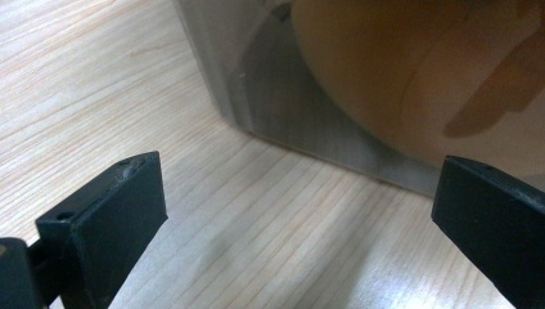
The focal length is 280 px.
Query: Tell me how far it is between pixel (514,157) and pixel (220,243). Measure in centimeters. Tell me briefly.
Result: Somewhere around 11.1 centimetres.
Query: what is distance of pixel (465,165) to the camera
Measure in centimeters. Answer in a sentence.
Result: Pixel (465,165) sits about 7.7 centimetres away.
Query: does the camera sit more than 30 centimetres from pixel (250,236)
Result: No
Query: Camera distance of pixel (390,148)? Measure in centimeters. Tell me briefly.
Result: Depth: 10.0 centimetres.
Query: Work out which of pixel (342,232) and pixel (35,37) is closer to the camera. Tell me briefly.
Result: Pixel (342,232).
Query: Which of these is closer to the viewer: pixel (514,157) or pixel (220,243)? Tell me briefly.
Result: Looks like pixel (514,157).
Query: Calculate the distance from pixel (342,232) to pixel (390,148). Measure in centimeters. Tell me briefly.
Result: Approximately 4.8 centimetres.
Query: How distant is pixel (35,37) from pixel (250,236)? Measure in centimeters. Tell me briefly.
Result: ~19.1 centimetres
